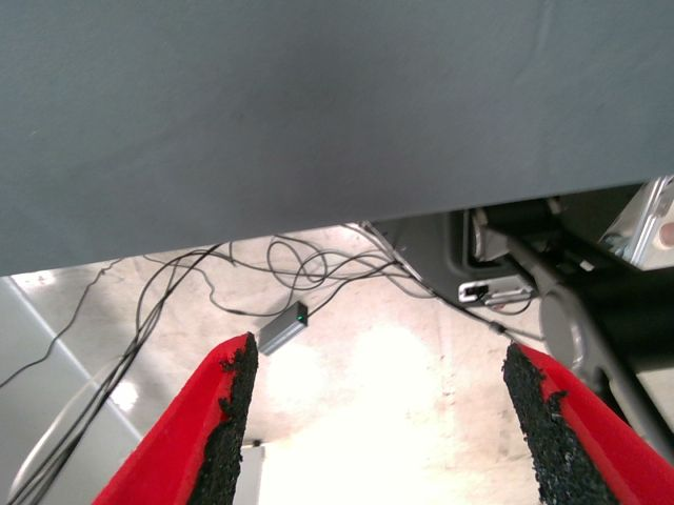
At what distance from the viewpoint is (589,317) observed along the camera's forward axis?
18.13 inches

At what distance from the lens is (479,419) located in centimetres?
189.8

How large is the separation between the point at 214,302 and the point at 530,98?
4.426 ft

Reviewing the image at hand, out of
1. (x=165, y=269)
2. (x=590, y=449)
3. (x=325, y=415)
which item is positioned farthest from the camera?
(x=325, y=415)

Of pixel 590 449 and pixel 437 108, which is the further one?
pixel 437 108

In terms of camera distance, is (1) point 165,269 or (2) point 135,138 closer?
(2) point 135,138

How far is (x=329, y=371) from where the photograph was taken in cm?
165.1

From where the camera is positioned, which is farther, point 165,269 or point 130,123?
point 165,269

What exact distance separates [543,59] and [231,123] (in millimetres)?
135

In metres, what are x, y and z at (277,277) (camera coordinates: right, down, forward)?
(-0.218, 0.068, 1.345)

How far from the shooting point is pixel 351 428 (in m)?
1.900

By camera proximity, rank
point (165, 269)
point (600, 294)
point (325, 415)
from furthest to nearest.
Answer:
1. point (325, 415)
2. point (165, 269)
3. point (600, 294)

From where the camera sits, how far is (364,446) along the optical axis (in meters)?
2.001

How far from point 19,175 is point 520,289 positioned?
97.9 cm

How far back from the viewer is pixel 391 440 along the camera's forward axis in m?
1.970

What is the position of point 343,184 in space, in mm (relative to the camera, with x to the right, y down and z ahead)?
(0, -35, 198)

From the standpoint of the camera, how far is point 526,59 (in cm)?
16.8

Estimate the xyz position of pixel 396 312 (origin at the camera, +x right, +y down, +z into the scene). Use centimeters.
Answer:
(18.8, 20.3, 147.1)

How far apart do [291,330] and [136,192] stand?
1200mm

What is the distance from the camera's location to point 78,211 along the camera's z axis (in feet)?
0.649

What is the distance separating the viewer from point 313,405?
178.2cm

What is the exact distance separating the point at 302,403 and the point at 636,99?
176.5 centimetres

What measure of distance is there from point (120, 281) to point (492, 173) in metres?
1.385
